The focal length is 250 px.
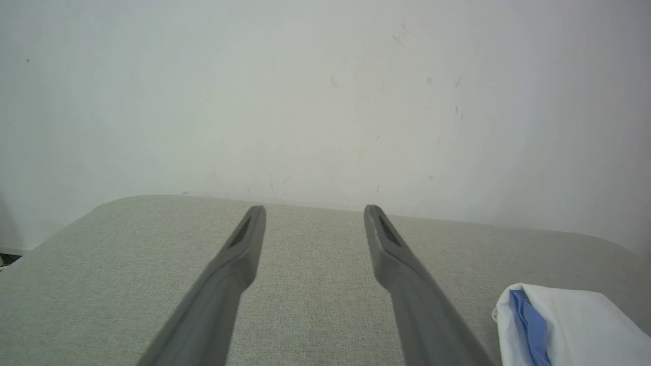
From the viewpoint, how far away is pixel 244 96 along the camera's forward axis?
1.705ft

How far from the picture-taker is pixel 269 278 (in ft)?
0.94

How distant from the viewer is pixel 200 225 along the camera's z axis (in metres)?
0.38

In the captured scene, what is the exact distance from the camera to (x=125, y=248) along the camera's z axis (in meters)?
0.32

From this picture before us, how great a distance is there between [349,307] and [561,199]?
72.5cm

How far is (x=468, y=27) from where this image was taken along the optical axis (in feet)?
1.56

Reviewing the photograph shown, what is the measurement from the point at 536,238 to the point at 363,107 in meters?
0.42

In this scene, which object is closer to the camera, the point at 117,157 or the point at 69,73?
the point at 69,73

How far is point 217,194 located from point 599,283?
727 millimetres

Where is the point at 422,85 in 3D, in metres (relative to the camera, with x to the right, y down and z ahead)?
(0.206, -0.191, 0.518)

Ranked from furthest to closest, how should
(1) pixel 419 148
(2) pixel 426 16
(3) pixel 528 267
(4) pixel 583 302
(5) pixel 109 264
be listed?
(1) pixel 419 148 > (2) pixel 426 16 > (3) pixel 528 267 > (5) pixel 109 264 > (4) pixel 583 302

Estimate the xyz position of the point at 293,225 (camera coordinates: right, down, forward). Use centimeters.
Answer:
(-4.8, 7.7, 40.3)

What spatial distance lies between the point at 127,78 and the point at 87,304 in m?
0.45

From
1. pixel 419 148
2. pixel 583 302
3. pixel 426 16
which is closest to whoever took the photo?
pixel 583 302

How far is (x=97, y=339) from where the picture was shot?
0.686ft

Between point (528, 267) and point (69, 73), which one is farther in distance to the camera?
point (69, 73)

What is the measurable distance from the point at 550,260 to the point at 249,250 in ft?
1.66

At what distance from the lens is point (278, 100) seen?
1.719ft

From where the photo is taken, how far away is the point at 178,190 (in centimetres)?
61.5

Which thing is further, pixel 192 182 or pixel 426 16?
pixel 192 182

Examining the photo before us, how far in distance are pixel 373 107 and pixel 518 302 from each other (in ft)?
1.37

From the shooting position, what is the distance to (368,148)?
1.877 ft

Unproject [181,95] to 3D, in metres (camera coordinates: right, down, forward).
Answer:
(-0.293, -0.170, 0.517)
